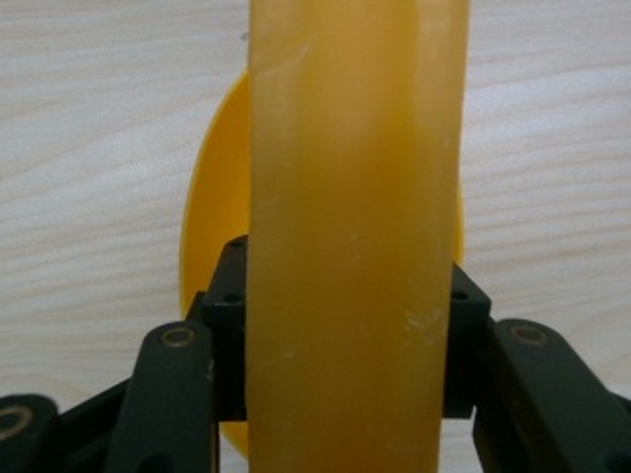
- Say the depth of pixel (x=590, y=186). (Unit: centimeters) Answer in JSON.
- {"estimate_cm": 17.9}
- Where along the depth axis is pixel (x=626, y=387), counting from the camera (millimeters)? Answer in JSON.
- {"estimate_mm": 181}
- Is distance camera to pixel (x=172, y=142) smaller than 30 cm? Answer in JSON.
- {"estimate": true}
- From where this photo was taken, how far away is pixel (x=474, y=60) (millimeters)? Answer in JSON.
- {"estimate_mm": 176}
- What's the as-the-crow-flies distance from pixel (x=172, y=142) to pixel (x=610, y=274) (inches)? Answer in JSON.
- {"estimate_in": 7.3}
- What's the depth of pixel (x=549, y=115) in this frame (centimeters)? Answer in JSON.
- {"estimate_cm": 17.8}
